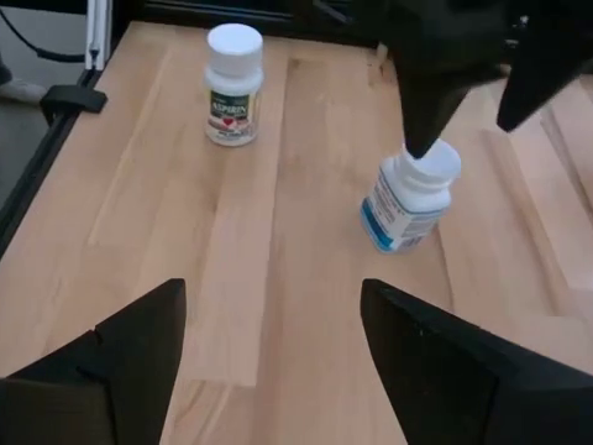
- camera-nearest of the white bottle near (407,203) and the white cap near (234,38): the white bottle
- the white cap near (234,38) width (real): 38 mm
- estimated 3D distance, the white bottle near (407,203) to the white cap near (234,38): 181 mm
